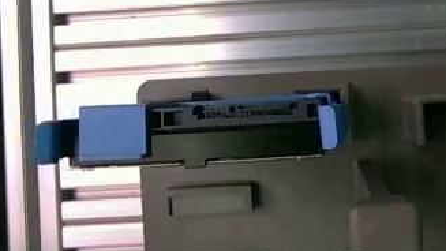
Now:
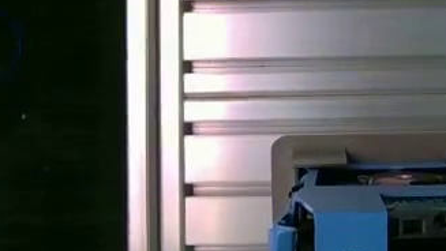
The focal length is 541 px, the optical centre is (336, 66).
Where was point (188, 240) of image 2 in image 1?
[64, 186]
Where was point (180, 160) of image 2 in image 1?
[53, 108]
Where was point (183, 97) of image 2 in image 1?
[54, 48]
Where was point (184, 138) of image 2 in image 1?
[56, 87]
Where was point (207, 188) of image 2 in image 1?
hidden
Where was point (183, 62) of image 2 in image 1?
[53, 15]
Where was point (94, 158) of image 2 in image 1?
hidden
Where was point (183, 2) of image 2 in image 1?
out of view
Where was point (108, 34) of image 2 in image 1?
hidden
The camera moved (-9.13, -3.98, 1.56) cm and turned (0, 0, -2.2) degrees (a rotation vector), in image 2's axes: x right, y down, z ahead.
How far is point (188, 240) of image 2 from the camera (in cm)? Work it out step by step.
Match in image 1: (64, 186)
Lens distortion: small
Without the rotation = (64, 186) rotated by (0, 0, 2.2) degrees = (60, 175)
Parallax in x = 60 − 188 = -128 px
Pixels from centre = 60 − 336 = -276 px
Depth = (focal length × move right − pixels from centre × move ahead) / parallax = (541 × (-9.13) − (-276) × 1.56) / (-128) = (-4939.33 − (-430.56)) / (-128) = -4508.77 / (-128) = 35.2 cm
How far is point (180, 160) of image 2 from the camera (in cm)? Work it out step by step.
Match in image 1: (53, 108)
Lens distortion: small
Without the rotation = (53, 108) rotated by (0, 0, 2.2) degrees = (52, 97)
Parallax in x = 52 − 180 = -128 px
Pixels from centre = 52 − 336 = -284 px
Depth = (focal length × move right − pixels from centre × move ahead) / parallax = (541 × (-9.13) − (-284) × 1.56) / (-128) = (-4939.33 − (-443.04)) / (-128) = -4496.29 / (-128) = 35.1 cm
